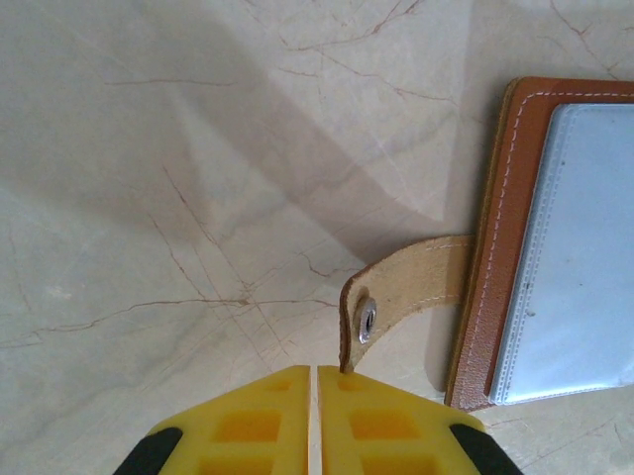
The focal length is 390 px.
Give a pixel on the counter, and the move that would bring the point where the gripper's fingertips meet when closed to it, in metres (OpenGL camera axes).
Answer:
[150,148], offset (-0.034, 0.054, 0.012)

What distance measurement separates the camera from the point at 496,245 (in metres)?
0.11

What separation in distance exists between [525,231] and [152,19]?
0.340 ft

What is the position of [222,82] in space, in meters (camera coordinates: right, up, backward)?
(-0.018, 0.032, -0.080)

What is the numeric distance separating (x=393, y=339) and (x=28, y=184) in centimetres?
10.0

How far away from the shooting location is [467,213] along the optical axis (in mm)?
108

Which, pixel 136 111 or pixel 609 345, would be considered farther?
pixel 609 345

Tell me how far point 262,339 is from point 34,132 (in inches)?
2.73

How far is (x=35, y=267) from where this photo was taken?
0.08 m

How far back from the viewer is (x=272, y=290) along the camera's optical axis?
10.0 cm

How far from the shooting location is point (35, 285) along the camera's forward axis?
0.08m

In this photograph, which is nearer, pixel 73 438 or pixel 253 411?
pixel 253 411

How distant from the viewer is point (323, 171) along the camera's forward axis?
0.304 ft

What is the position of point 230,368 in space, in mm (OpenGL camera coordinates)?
(-22, -35, -105)

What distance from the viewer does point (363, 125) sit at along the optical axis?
3.59 inches

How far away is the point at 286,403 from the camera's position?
72 mm

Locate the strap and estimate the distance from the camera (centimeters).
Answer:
(396, 291), 10.7 centimeters

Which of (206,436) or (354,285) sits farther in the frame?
(354,285)

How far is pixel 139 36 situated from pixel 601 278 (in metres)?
0.14
